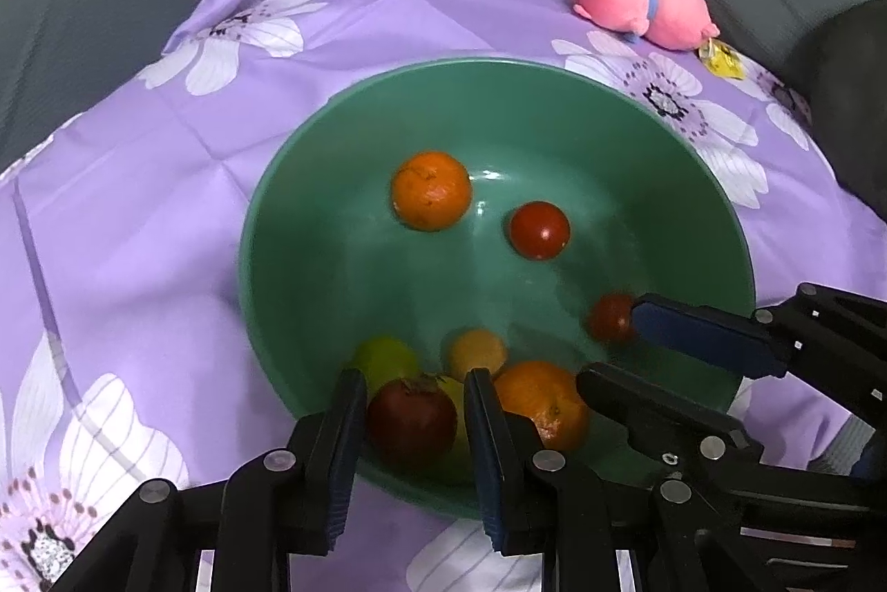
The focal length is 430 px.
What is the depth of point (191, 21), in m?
0.370
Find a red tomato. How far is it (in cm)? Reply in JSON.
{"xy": [539, 232], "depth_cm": 20.7}
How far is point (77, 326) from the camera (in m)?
0.190
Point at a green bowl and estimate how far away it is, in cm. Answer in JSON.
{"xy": [332, 272], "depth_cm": 20.5}
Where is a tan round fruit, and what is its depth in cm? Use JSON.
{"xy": [478, 347], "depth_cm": 17.9}
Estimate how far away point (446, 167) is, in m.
0.214
